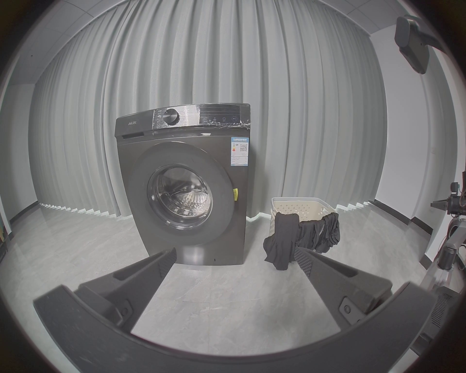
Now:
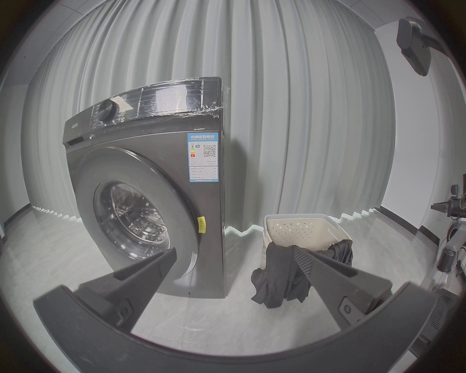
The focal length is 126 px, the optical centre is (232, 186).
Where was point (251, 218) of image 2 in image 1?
[258, 206]
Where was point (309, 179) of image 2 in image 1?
[306, 172]
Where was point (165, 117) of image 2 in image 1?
[218, 126]
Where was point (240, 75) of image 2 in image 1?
[250, 87]
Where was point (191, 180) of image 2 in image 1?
[231, 164]
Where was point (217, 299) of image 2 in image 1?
[236, 265]
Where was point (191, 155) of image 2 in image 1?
[232, 150]
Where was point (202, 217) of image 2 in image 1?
[236, 189]
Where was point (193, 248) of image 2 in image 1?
[230, 211]
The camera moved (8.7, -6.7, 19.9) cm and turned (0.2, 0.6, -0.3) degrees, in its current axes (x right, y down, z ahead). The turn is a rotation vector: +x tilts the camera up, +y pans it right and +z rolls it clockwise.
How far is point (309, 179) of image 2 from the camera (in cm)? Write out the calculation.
Match in image 1: (306, 172)
Lens distortion: too large to triangulate
Depth ~ 93.9 cm
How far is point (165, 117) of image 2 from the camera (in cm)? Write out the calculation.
Match in image 1: (218, 126)
Lens distortion: too large to triangulate
Depth ~ 23.0 cm
